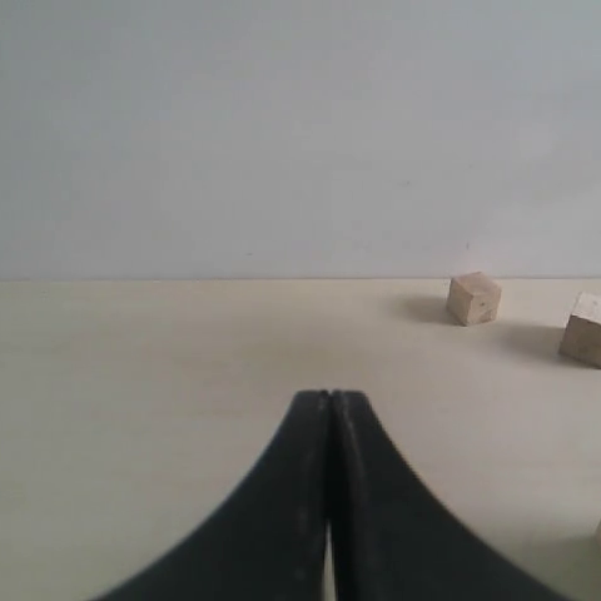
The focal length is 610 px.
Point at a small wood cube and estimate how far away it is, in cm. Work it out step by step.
Location: (475, 294)
Edges: (448, 298), (500, 298)
Span in pixels = 500 − 448 = 52 px
Real span ≈ 5.4 cm
Distance from the camera = focal length × real span ÷ span in pixels = 610 × 5.4 ÷ 52 = 63.3 cm
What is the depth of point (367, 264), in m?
0.73
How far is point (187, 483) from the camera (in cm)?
47.7
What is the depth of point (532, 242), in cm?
72.8
